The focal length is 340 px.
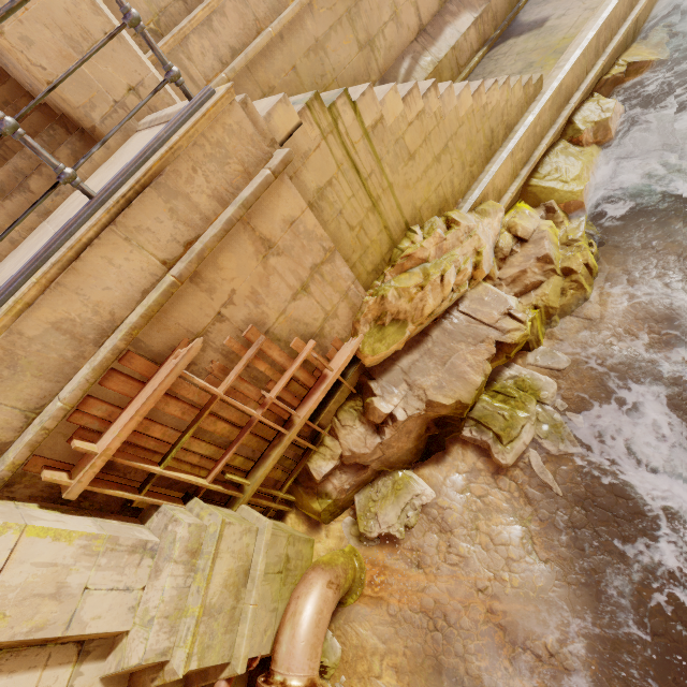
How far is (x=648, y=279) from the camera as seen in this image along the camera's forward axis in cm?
539

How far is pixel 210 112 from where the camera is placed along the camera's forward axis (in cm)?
286

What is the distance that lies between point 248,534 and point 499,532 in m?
3.15

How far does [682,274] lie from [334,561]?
658 centimetres

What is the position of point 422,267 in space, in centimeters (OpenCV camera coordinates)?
(118, -113, 512)

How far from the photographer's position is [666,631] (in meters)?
3.62

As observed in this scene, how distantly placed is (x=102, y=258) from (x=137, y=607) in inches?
120

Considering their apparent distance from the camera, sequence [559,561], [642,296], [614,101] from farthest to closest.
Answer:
[614,101], [642,296], [559,561]

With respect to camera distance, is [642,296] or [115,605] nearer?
[115,605]

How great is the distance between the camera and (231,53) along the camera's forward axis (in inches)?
203

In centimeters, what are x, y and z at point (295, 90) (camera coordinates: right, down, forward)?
(-83, -441, 599)

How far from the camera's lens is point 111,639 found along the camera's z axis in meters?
3.02

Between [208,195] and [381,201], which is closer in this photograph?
[208,195]

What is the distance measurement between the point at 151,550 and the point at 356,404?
295 cm

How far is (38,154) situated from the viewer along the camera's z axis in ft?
7.64

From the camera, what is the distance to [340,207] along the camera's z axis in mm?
4188

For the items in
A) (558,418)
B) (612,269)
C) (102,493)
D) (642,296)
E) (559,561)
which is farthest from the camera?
(612,269)

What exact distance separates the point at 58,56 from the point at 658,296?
832 centimetres

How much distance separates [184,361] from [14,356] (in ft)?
3.82

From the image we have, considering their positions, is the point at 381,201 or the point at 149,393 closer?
the point at 149,393

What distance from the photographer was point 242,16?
5.10 meters

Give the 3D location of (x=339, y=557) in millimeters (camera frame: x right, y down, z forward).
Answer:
(-50, 2823, 4527)

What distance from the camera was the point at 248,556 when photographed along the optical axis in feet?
12.5
